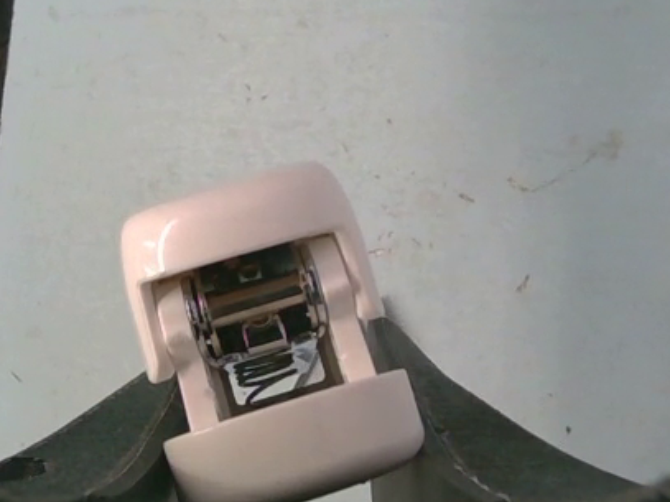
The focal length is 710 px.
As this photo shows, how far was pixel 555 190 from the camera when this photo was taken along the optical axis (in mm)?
259

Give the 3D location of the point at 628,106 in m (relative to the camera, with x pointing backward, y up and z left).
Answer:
(-0.253, 0.051, -0.102)

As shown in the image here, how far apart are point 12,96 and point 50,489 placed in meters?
0.304

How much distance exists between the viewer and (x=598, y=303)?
25.3 cm

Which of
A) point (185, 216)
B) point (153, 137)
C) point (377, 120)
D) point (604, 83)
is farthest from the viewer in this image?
point (153, 137)

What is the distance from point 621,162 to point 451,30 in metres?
0.079

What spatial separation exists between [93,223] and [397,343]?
22.4 cm

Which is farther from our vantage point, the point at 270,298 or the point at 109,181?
the point at 109,181

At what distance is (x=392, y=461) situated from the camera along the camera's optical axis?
0.243 ft

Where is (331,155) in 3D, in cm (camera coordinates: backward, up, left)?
(-28.2, 3.8, 0.2)

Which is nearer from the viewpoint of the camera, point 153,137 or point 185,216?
point 185,216

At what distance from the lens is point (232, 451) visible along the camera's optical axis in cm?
7.1

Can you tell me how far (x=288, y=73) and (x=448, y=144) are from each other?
7.2 centimetres

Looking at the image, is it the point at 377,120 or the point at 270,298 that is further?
the point at 377,120

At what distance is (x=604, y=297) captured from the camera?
253mm

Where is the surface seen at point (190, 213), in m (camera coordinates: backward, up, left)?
(-0.075, 0.004, 0.015)

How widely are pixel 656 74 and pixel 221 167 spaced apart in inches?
6.58

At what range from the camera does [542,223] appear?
0.259 metres

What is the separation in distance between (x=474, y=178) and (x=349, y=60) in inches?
2.70

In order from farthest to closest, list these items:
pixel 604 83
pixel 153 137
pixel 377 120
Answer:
pixel 153 137 > pixel 377 120 > pixel 604 83

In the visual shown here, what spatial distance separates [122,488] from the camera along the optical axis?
6.5cm

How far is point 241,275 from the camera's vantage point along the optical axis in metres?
0.079

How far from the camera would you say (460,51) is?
0.270m
